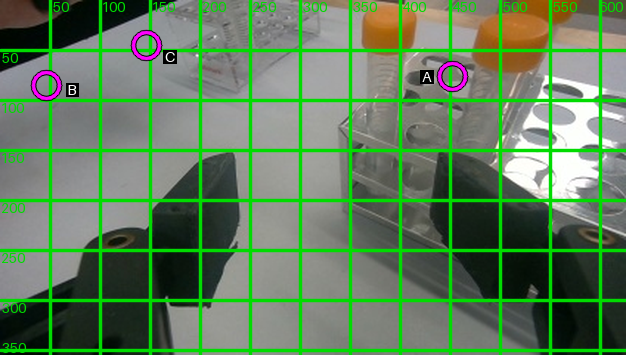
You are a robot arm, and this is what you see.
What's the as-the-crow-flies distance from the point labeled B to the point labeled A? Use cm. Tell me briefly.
~44.8 centimeters
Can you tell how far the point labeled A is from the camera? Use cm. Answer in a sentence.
It's about 18.9 centimeters away.
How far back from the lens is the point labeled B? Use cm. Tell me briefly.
Somewhere near 38.0 centimeters.
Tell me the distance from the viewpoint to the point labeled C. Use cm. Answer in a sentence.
It's 43.8 centimeters away.
